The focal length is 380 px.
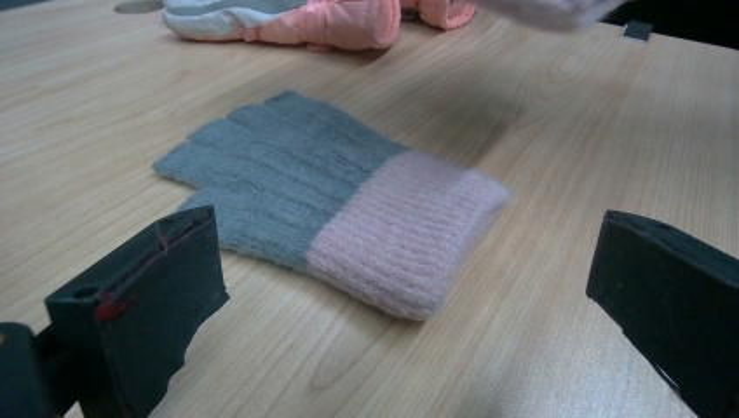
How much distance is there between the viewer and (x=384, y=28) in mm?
295

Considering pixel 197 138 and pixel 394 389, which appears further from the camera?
pixel 197 138

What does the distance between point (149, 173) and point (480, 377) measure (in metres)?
0.179

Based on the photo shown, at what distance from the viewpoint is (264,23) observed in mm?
291

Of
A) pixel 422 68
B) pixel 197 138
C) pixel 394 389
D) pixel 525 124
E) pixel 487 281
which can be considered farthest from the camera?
pixel 422 68

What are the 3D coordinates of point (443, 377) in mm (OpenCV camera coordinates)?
(24, 54, 122)

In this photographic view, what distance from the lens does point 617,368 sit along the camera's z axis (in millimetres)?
125

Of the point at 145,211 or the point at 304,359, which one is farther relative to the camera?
the point at 145,211

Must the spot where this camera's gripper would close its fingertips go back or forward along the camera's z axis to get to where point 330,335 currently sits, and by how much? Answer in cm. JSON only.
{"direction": "forward", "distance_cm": 1.8}

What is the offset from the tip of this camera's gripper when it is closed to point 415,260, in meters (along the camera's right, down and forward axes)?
(0.007, 0.010, 0.020)

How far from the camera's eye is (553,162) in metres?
0.206

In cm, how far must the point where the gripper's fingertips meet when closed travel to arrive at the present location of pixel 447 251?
2.9

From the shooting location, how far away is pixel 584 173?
20.0cm

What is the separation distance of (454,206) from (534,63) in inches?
8.37

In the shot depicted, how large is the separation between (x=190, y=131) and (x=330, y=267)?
13.8 cm

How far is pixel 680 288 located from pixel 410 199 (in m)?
0.099

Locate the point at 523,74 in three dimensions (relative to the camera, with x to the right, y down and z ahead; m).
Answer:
(0.116, -0.103, 0.285)

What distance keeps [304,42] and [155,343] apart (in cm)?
28.4

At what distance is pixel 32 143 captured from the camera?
0.685 feet

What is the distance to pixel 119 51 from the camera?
0.302m

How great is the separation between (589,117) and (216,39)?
0.943 ft

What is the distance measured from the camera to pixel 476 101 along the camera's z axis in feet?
0.828

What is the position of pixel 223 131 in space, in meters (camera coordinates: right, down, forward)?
(-0.079, -0.042, 0.204)

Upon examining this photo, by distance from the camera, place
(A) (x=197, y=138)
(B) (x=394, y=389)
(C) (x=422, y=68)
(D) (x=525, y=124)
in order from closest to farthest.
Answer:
(B) (x=394, y=389), (A) (x=197, y=138), (D) (x=525, y=124), (C) (x=422, y=68)

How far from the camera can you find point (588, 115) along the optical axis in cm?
24.3

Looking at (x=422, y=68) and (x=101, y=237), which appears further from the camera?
(x=422, y=68)

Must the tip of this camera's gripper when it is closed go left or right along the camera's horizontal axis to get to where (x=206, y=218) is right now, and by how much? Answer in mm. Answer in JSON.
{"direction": "left", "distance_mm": 46}
